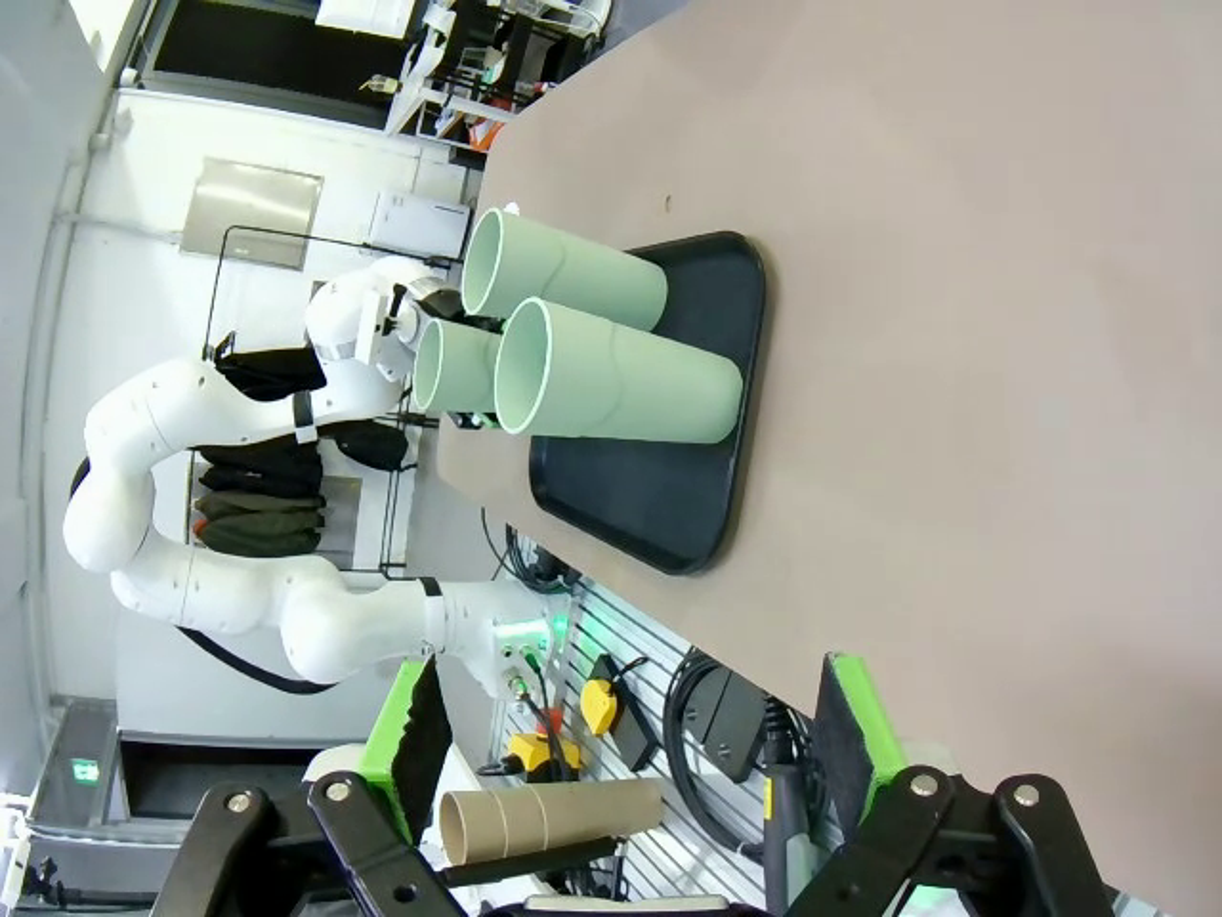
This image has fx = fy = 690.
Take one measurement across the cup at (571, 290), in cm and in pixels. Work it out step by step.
Actual span ≈ 17.2 cm
Endpoints: (466, 255), (658, 319)
Span in the image = √((658 − 466)² + (319 − 255)²) = 202 px
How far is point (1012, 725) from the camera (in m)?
0.285
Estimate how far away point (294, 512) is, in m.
3.715
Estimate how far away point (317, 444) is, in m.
3.911
